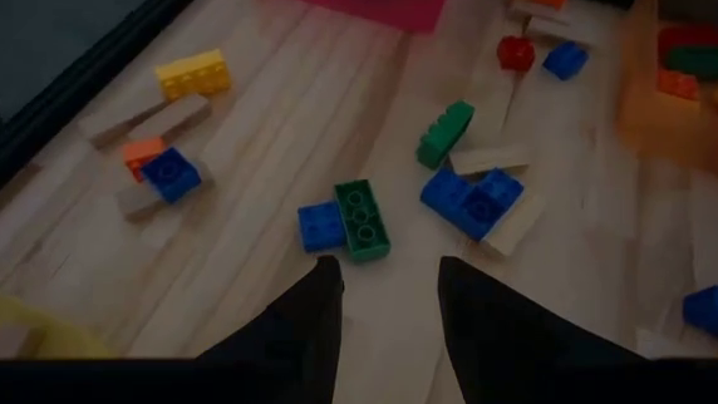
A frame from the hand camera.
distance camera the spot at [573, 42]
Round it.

19 inches

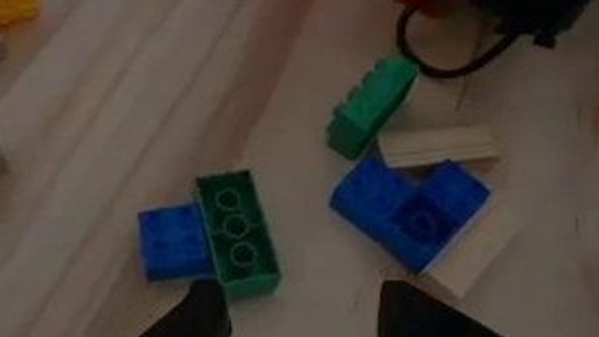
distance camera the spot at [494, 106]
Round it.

17 inches

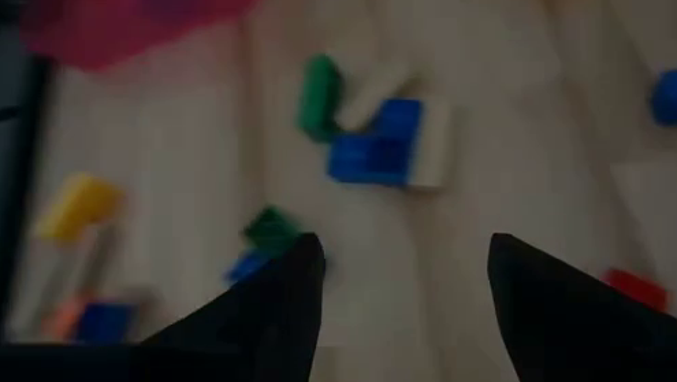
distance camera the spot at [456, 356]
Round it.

11 inches

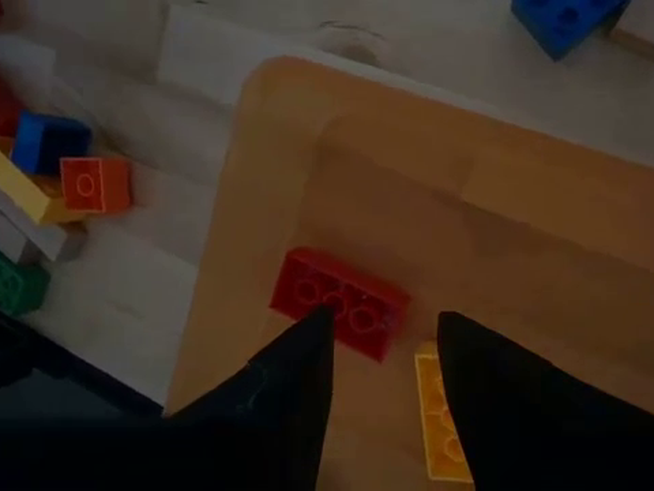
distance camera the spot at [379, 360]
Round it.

9 inches

